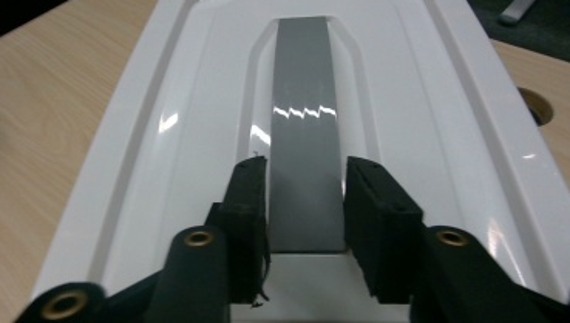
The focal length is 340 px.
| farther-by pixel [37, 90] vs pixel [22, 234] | 9.6 centimetres. |
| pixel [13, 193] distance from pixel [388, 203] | 32.8 centimetres. |
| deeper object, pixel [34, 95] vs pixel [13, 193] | Pixel [34, 95]. |
